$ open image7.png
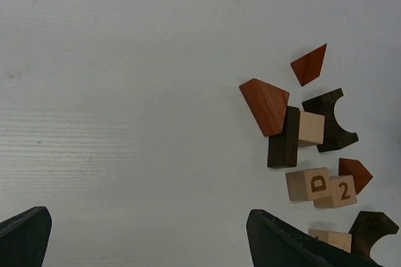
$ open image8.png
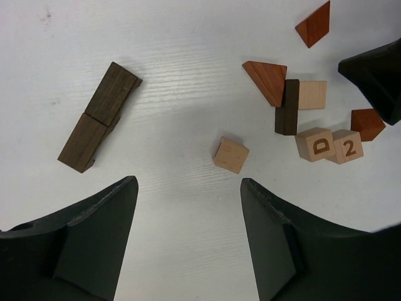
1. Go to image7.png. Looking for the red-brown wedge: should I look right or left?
right
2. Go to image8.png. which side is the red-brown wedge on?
right
